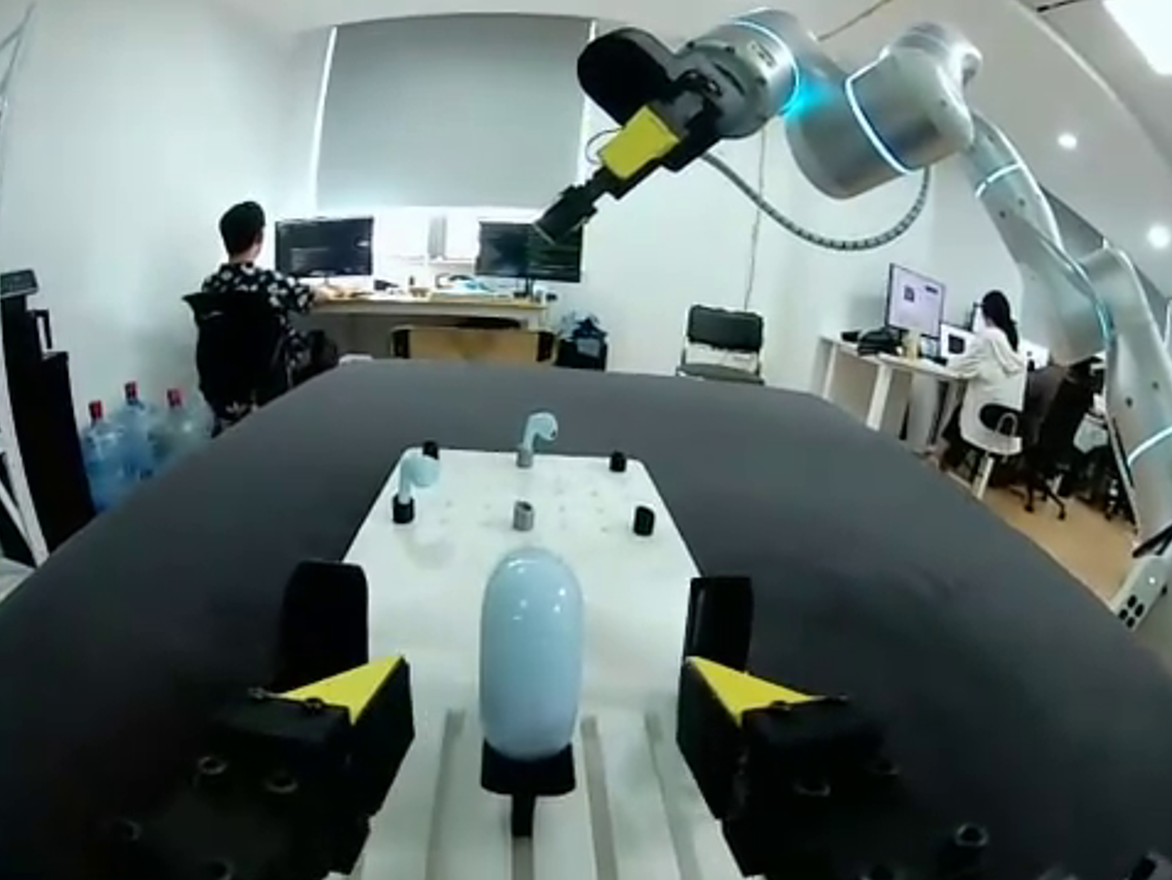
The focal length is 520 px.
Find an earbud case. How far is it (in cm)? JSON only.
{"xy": [531, 652], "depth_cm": 10.2}
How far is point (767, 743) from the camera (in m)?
0.066
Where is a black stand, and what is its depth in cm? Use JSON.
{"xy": [524, 773], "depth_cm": 10.0}
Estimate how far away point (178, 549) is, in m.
0.216
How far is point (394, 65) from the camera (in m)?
2.219
